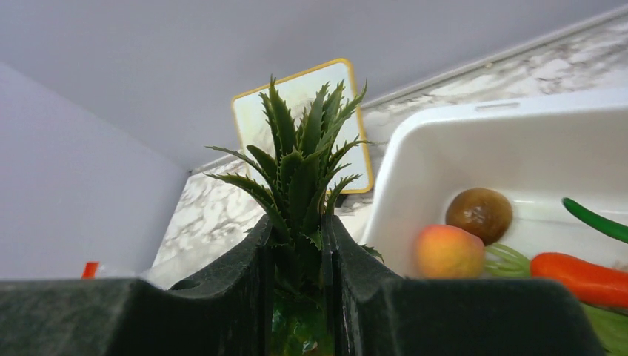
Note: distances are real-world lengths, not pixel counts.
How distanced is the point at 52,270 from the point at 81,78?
445mm

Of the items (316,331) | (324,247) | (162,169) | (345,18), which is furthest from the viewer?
(162,169)

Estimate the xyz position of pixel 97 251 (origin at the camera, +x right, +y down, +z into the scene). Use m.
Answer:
(-0.552, 0.178, 0.800)

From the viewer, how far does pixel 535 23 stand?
49.4 centimetres

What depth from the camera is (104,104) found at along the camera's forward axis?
81.4 cm

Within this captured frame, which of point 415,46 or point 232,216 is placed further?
point 232,216

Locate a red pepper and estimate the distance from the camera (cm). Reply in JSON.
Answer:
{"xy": [585, 278], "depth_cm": 26.9}

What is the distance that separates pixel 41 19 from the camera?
616 millimetres

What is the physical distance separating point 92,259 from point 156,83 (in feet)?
1.519

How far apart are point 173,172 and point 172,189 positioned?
56 millimetres

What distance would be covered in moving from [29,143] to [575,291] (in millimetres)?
1017

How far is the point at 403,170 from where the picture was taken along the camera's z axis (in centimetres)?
36.4

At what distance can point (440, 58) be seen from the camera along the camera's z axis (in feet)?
1.873

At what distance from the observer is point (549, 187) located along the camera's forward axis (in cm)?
36.0

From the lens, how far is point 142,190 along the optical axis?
92.3 centimetres

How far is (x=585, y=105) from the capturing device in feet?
0.861

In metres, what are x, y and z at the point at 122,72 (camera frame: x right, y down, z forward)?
(-0.431, -0.240, 0.706)

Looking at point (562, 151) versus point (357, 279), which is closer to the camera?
point (357, 279)
